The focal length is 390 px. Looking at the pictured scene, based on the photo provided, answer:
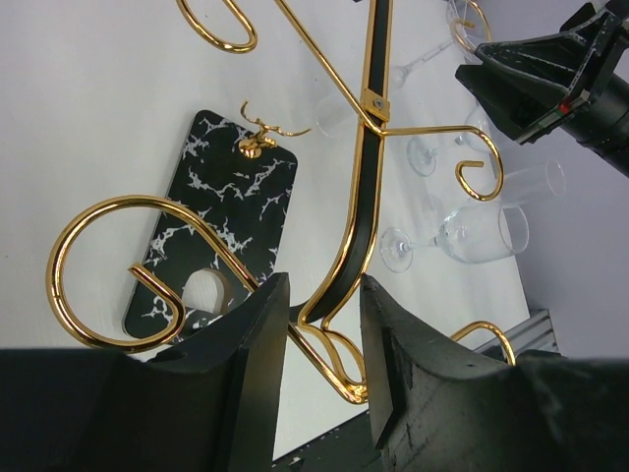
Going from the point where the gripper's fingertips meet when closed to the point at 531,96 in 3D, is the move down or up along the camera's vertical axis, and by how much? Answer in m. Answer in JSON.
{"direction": "up", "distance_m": 0.145}

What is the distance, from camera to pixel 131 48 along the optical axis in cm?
42.7

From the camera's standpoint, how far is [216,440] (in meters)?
0.06

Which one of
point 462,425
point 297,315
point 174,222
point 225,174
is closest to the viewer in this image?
point 462,425

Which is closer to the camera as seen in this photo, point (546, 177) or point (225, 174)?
point (225, 174)

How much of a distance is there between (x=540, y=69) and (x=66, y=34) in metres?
0.46

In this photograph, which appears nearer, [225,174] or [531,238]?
[225,174]

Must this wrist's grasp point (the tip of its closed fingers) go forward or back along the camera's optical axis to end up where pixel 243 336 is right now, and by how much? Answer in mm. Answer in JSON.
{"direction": "back", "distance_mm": 63}

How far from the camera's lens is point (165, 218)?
399mm

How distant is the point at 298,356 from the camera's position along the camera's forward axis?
0.48 meters

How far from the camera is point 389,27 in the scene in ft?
0.87

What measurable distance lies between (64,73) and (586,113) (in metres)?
0.49

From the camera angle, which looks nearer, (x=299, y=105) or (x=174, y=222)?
(x=174, y=222)

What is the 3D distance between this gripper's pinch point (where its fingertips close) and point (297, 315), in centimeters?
6.7

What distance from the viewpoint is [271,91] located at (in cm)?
52.5

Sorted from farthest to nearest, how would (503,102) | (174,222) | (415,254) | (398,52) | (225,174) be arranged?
(398,52) > (415,254) > (225,174) > (174,222) > (503,102)

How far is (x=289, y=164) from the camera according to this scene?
1.635 feet

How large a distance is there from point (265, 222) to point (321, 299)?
0.28 meters

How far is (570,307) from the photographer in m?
0.80

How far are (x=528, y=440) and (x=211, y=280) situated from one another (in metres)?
0.41

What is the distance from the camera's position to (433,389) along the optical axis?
44 millimetres

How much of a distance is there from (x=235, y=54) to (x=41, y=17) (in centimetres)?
20.8

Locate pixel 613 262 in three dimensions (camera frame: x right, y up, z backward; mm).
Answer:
(561, -49, -723)

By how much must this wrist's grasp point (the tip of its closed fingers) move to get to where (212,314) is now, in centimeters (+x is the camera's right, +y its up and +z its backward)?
(-11.5, -6.4, -26.2)

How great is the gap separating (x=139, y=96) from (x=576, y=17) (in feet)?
1.52

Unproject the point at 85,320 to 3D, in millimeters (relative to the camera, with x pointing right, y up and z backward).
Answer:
(-220, -78, -357)

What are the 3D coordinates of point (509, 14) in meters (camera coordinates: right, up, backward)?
(0.405, 0.474, -0.809)
